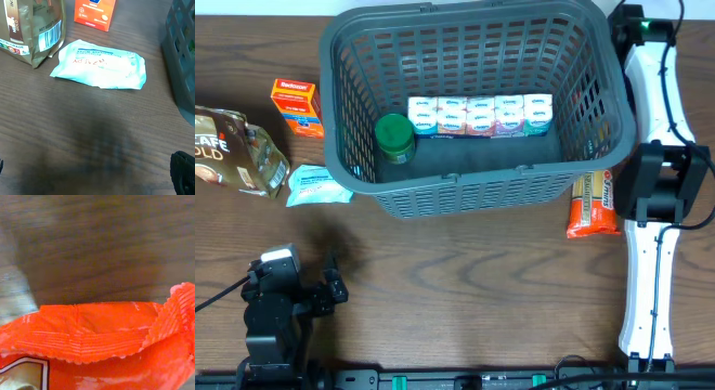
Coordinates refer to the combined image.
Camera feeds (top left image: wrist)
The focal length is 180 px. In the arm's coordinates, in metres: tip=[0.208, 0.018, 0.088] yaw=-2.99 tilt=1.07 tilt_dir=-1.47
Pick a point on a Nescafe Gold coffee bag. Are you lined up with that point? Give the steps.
Nescafe Gold coffee bag: pixel (3, 22)
Spot straight below the gripper: (73, 187)
Error right in the picture ≈ -0.094 m
Error up in the picture ≈ 0.162 m
Picture right, in the arm's axes = (cos(yaw), sin(yaw)) = (cos(-2.99), sin(-2.99)) = (-0.989, -0.151)
Picture up, in the arm's axes = (-sin(yaw), cos(yaw)) = (0.151, -0.989)
Move = error right × picture right + error up × picture up = -0.094 × (-0.989, -0.151) + 0.162 × (0.151, -0.989) = (0.117, -0.146) m
Target = tip + move = (0.208, 0.018) + (0.117, -0.146) = (0.325, -0.128) m
Length of the move = √(0.117² + (-0.146)²) = 0.187 m
Lined up (within 0.02 m)? 0.187 ≥ 0.02, so no
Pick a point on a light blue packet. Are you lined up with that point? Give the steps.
Light blue packet: pixel (100, 64)
Spot straight below the gripper: (73, 187)
Error right in the picture ≈ 0.027 m
Error up in the picture ≈ 0.145 m
Picture right, in the arm's axes = (cos(yaw), sin(yaw)) = (cos(-2.99), sin(-2.99)) = (-0.989, -0.151)
Picture up, in the arm's axes = (-sin(yaw), cos(yaw)) = (0.151, -0.989)
Move = error right × picture right + error up × picture up = 0.027 × (-0.989, -0.151) + 0.145 × (0.151, -0.989) = (-0.005, -0.147) m
Target = tip + move = (0.208, 0.018) + (-0.005, -0.147) = (0.203, -0.129) m
Length of the move = √((-0.005)² + (-0.147)²) = 0.147 m
Lined up (within 0.02 m)? 0.147 ≥ 0.02, so no
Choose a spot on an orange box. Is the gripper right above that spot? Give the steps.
Orange box: pixel (94, 12)
Spot straight below the gripper: (73, 187)
Error right in the picture ≈ 0.023 m
Error up in the picture ≈ 0.269 m
Picture right, in the arm's axes = (cos(yaw), sin(yaw)) = (cos(-2.99), sin(-2.99)) = (-0.989, -0.151)
Picture up, in the arm's axes = (-sin(yaw), cos(yaw)) = (0.151, -0.989)
Move = error right × picture right + error up × picture up = 0.023 × (-0.989, -0.151) + 0.269 × (0.151, -0.989) = (0.018, -0.270) m
Target = tip + move = (0.208, 0.018) + (0.018, -0.270) = (0.226, -0.252) m
Length of the move = √(0.018² + (-0.270)²) = 0.271 m
Lined up (within 0.02 m)? 0.271 ≥ 0.02, so no
